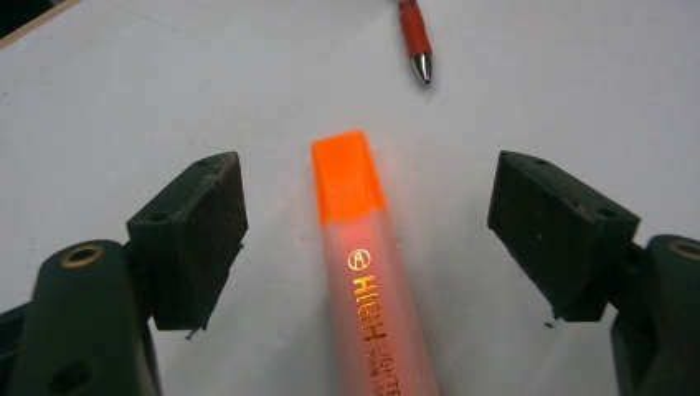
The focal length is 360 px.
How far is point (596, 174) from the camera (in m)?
0.12
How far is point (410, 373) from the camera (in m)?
0.09
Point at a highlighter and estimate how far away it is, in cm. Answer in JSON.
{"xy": [380, 344], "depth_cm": 9.6}
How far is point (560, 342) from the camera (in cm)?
9.9
